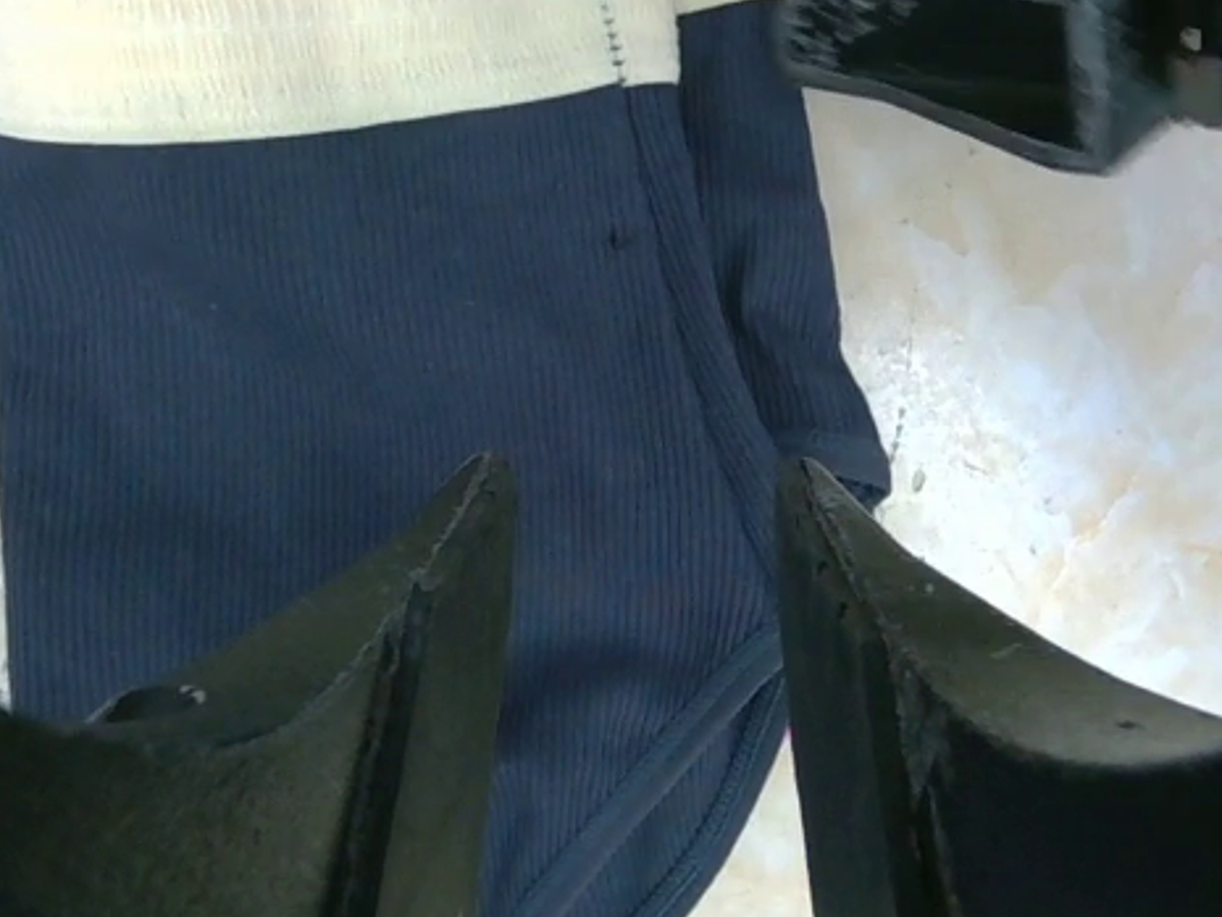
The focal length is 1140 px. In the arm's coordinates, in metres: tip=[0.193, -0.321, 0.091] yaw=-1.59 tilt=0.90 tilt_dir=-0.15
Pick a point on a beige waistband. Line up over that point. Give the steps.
Beige waistband: pixel (153, 27)
Going straight down, the gripper lands at: (585, 452)
Error right in the image ≈ -0.077 m
Error up in the image ≈ 0.076 m
Image right, in the arm's axes = (cos(yaw), sin(yaw)) = (cos(-1.59), sin(-1.59)) = (-0.019, -1.000)
Image up, in the arm's axes = (-sin(yaw), cos(yaw)) = (1.000, -0.019)
Move = error right · image right + error up · image up = -0.077 · (-0.019, -1.000) + 0.076 · (1.000, -0.019) = (0.077, 0.076) m
Target = tip + move = (0.193, -0.321) + (0.077, 0.076) = (0.270, -0.245) m
Length of the move = √(0.077² + 0.076²) = 0.108 m
Lined up already (within 0.02 m)? 0.108 ≥ 0.02, so no
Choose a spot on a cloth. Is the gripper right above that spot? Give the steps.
Cloth: pixel (387, 237)
Going straight down, the gripper lands at: (585, 452)
Error right in the image ≈ -0.037 m
Error up in the image ≈ 0.039 m
Image right, in the arm's axes = (cos(yaw), sin(yaw)) = (cos(-1.59), sin(-1.59)) = (-0.019, -1.000)
Image up, in the arm's axes = (-sin(yaw), cos(yaw)) = (1.000, -0.019)
Move = error right · image right + error up · image up = -0.037 · (-0.019, -1.000) + 0.039 · (1.000, -0.019) = (0.040, 0.036) m
Target = tip + move = (0.193, -0.321) + (0.040, 0.036) = (0.233, -0.285) m
Length of the move = √(0.040² + 0.036²) = 0.054 m
Lined up (within 0.02 m)? 0.054 ≥ 0.02, so no
